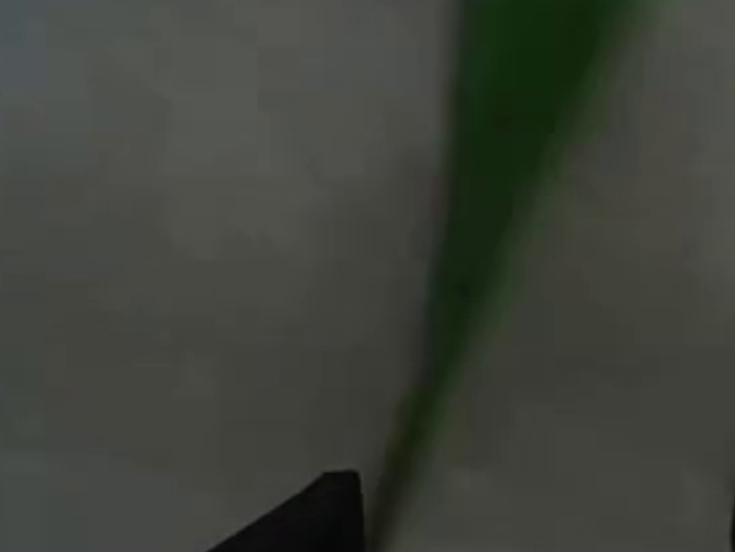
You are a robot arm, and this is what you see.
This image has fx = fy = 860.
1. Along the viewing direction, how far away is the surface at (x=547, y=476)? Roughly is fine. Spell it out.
One hundred twenty-two millimetres
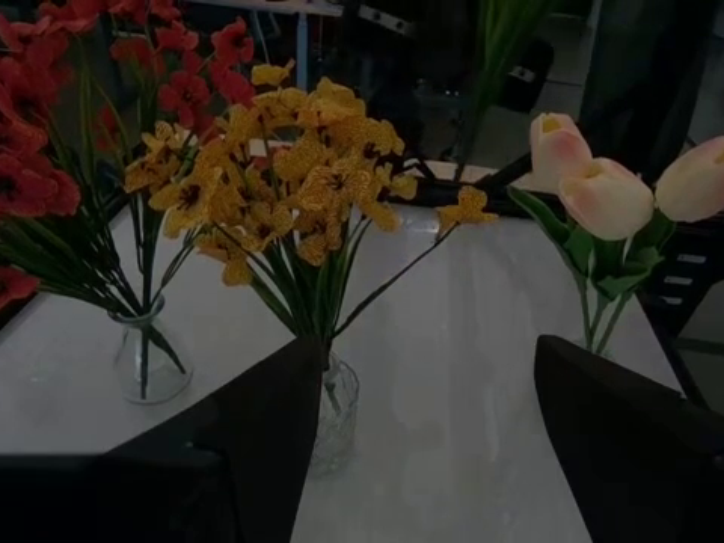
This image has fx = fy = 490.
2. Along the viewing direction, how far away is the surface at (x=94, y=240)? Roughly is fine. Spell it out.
Three hundred twenty-two millimetres
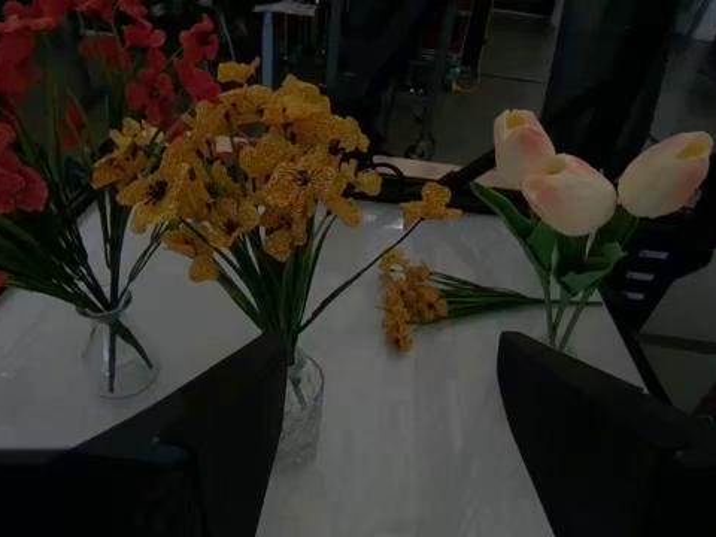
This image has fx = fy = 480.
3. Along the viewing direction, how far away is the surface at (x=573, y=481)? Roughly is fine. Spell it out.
Seventy-seven millimetres
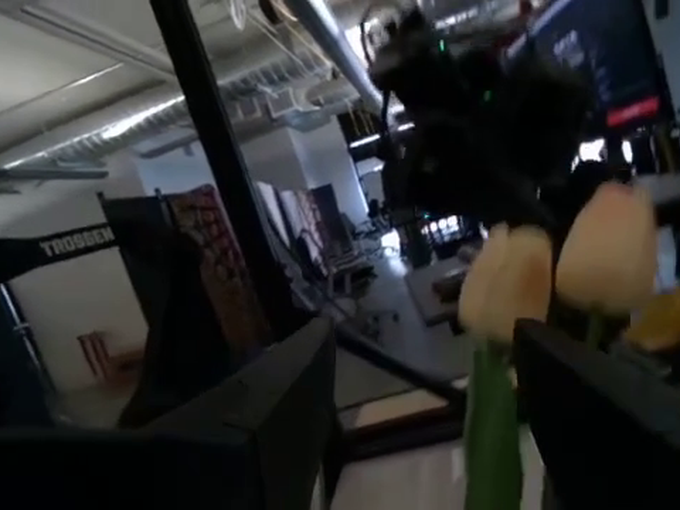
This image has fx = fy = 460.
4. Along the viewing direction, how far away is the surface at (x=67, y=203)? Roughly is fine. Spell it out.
Four thousand five hundred ninety-five millimetres
